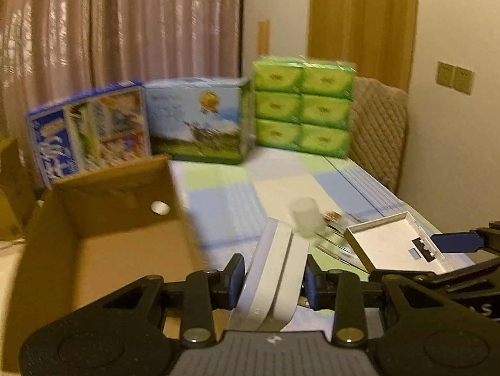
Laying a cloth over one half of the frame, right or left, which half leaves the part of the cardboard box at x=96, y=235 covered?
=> Left.
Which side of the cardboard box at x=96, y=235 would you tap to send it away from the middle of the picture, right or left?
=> Right.
